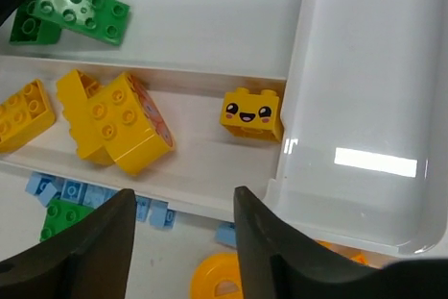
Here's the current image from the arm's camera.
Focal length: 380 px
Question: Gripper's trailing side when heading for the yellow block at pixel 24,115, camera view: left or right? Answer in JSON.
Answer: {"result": "right"}

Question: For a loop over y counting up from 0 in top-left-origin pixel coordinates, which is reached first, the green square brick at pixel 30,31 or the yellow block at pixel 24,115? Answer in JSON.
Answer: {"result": "the green square brick"}

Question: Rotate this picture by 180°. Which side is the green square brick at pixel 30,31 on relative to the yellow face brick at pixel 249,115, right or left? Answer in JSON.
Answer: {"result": "right"}

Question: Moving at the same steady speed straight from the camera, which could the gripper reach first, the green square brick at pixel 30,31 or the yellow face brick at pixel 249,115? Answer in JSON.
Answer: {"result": "the yellow face brick"}

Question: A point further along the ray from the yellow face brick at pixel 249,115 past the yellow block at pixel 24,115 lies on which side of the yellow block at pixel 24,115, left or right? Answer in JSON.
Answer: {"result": "left"}

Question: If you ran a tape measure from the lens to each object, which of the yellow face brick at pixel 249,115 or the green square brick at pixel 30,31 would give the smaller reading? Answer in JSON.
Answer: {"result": "the yellow face brick"}

